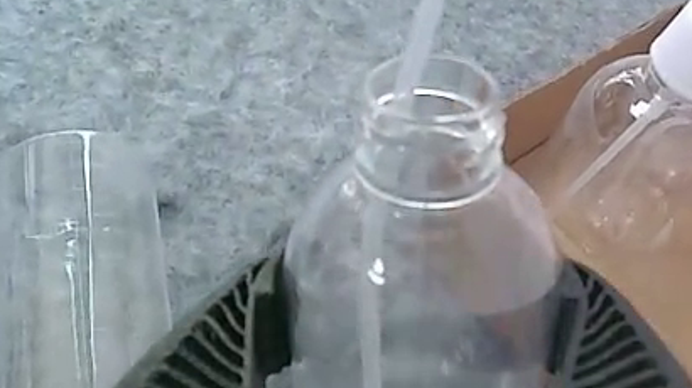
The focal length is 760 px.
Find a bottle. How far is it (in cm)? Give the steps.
Position in the image: (422, 324)
Opposite edges: (291, 294), (553, 290)
Size in the image = sqrt((553 - 291)^2 + (294 - 290)^2) = 262 px
True size: about 4.1 cm
Distance = focal length * true size / size in the image = 760 * 4.1 / 262 = 11.9 cm
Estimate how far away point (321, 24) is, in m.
0.32
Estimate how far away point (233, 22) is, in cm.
30.2
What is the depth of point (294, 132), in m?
0.28
